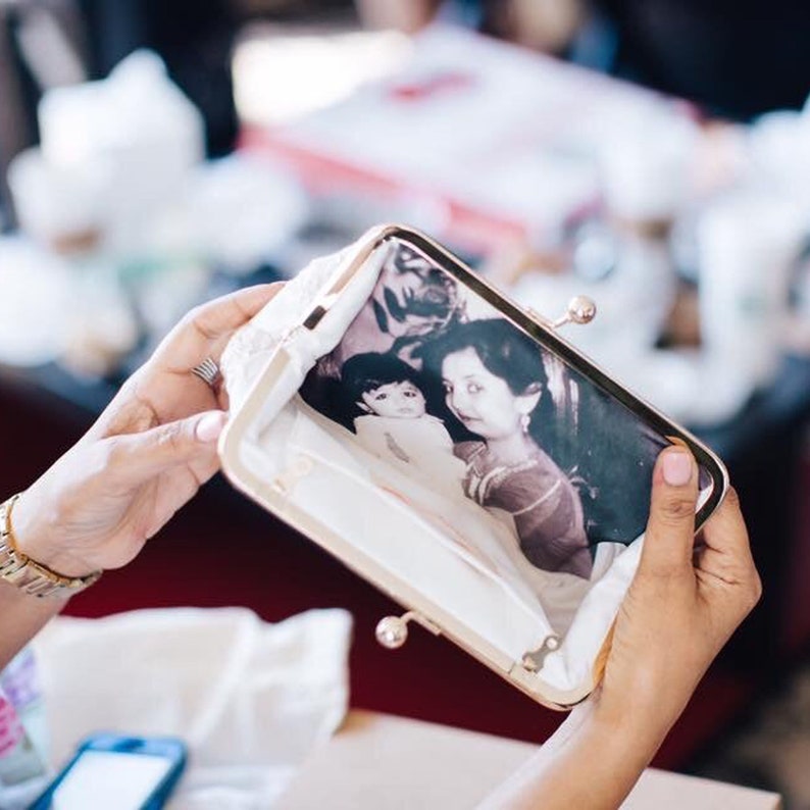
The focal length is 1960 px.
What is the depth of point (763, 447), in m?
1.24
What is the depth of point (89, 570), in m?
0.88
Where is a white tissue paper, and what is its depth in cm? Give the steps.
Position in the image: (201, 693)
Opposite edges: (42, 674), (345, 705)
Span in the image = √((345 - 42)² + (705 - 674)²) = 305 px
Physical span ≈ 15.4 cm
Depth = focal length · physical span / span in the image = 1960 · 15.4 / 305 = 99.0 cm
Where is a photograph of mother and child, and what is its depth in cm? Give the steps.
Position in the image: (488, 416)
Opposite edges: (356, 318), (641, 529)
Span in the image = √((641 - 356)² + (529 - 318)²) = 355 px
Physical span ≈ 14.0 cm
Depth = focal length · physical span / span in the image = 1960 · 14.0 / 355 = 77.3 cm
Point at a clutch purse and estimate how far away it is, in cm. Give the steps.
Position in the image: (452, 454)
Opposite edges: (272, 299), (615, 605)
Span in the image = √((615 - 272)² + (605 - 299)²) = 460 px
Physical span ≈ 18.0 cm
Depth = focal length · physical span / span in the image = 1960 · 18.0 / 460 = 76.7 cm
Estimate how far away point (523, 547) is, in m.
0.80
